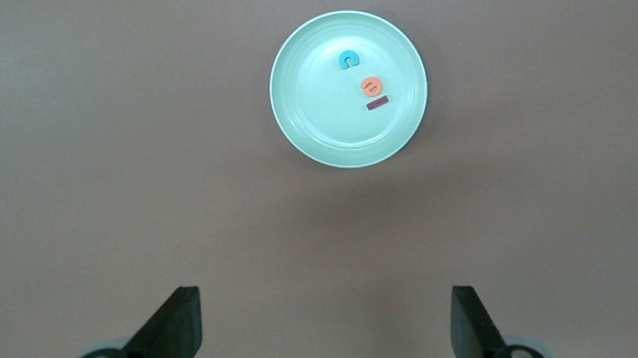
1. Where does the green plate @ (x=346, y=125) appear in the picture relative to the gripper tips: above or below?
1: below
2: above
2
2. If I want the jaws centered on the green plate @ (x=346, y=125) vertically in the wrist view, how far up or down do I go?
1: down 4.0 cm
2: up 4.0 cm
2
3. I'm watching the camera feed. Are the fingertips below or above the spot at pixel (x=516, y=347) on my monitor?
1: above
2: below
1
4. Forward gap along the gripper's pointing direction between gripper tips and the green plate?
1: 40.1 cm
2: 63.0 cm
1
